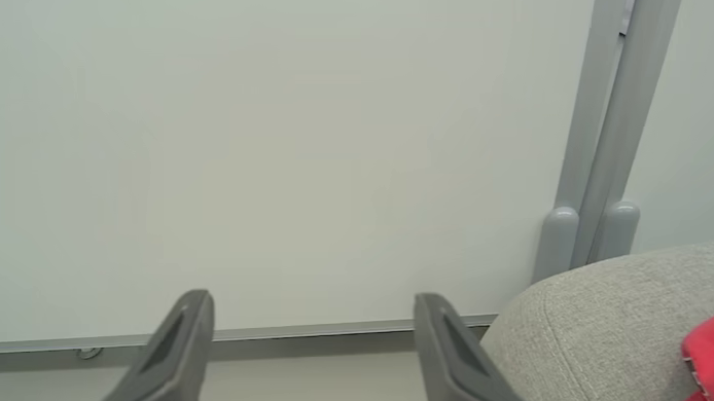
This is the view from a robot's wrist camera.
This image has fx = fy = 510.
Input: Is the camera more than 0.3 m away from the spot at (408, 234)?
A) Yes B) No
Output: A
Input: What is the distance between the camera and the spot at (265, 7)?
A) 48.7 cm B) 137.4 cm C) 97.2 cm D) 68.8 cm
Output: A
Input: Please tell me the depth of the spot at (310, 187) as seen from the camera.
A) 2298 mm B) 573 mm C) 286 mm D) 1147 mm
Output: B
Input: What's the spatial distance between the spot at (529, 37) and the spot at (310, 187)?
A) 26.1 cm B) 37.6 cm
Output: A
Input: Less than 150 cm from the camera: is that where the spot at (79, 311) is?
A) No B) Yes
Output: B
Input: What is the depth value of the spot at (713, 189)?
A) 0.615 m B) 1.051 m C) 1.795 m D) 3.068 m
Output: A
